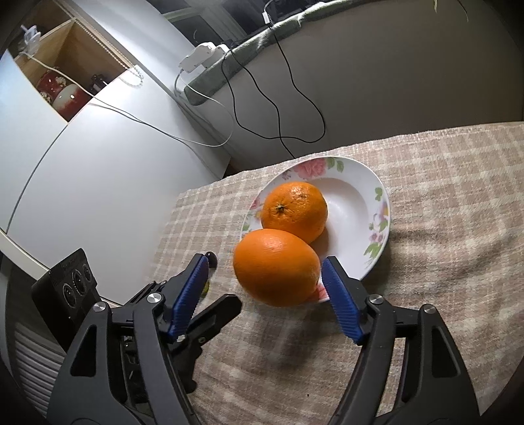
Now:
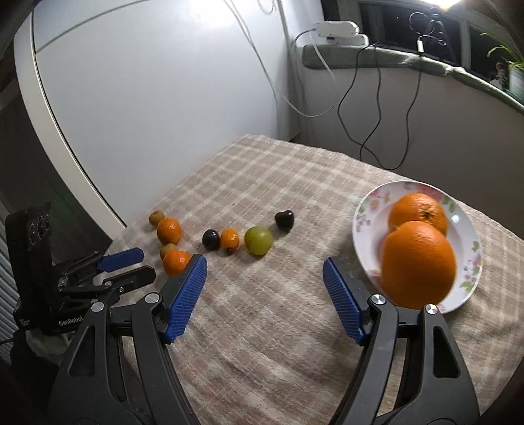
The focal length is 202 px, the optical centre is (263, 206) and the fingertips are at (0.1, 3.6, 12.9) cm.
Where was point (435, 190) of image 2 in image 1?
[315, 159]
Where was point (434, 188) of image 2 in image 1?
[315, 157]
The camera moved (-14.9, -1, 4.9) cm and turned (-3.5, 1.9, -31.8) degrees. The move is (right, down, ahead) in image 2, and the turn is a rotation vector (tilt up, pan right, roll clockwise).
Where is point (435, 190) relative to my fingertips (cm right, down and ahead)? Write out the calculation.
Match in image 1: (315, 159)
Lens distortion: too large to triangulate
Depth by eye ≈ 20.0 cm
Right of the camera ≈ 23.3 cm
Down from the camera ≈ -2.3 cm
From the fingertips = (right, down, depth) - fingertips = (23.3, -2.3, 20.0) - (0.1, 3.6, 12.9) = (23.2, -5.9, 7.1) cm
Would the fingertips close on that exact spot? no
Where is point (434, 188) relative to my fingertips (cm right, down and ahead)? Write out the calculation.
Match in image 1: (315, 157)
Lens distortion: too large to triangulate
Depth by eye ≈ 20.1 cm
Right of the camera ≈ 23.4 cm
Down from the camera ≈ -2.5 cm
From the fingertips = (right, down, depth) - fingertips = (23.4, -2.5, 20.1) - (0.1, 3.6, 12.9) = (23.3, -6.1, 7.2) cm
Would the fingertips close on that exact spot? no
